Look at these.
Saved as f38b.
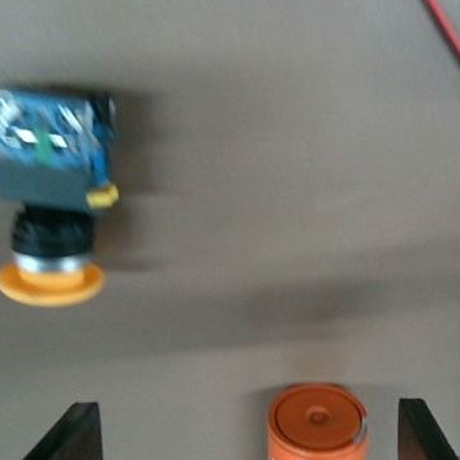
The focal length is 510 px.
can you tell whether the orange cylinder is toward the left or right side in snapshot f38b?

right

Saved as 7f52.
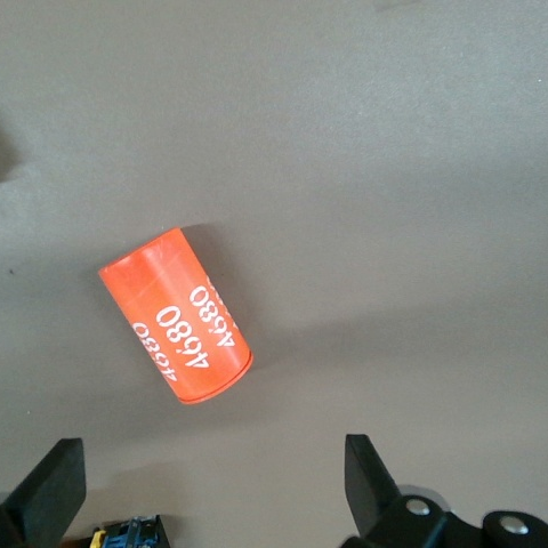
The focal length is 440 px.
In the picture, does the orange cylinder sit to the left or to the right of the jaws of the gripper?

left

